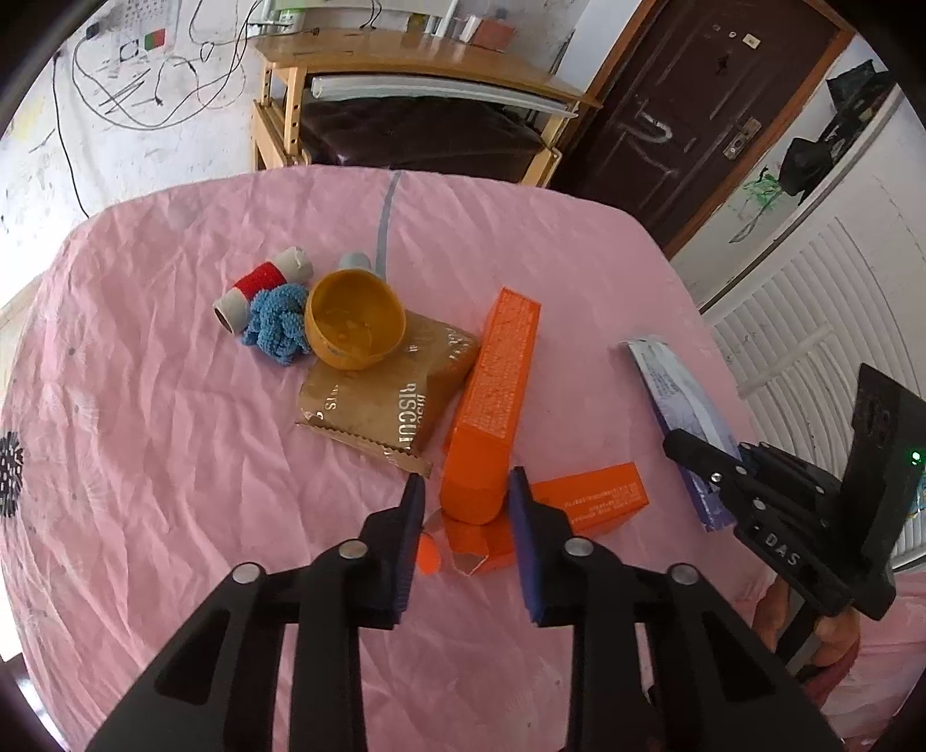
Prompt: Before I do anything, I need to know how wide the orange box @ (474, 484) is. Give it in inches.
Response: 1.0 in.

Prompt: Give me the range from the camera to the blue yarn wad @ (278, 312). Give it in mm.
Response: 131 mm.

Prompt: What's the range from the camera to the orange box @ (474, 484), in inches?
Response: 4.8 in.

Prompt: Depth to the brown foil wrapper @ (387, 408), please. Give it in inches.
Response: 5.4 in.

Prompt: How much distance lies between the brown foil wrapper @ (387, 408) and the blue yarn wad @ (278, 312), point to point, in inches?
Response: 2.5 in.

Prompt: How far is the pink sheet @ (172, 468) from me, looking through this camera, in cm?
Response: 11.0 cm.

